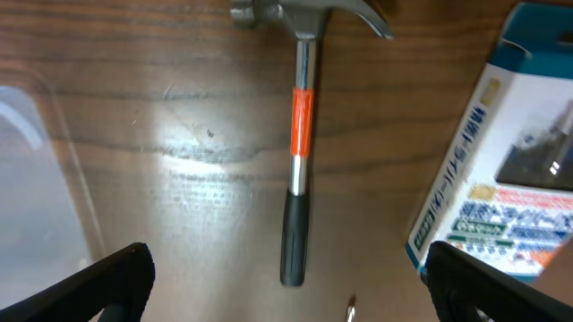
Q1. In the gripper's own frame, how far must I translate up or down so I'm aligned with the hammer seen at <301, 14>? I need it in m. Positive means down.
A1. -0.076

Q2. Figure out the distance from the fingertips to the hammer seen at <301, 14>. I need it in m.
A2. 0.094

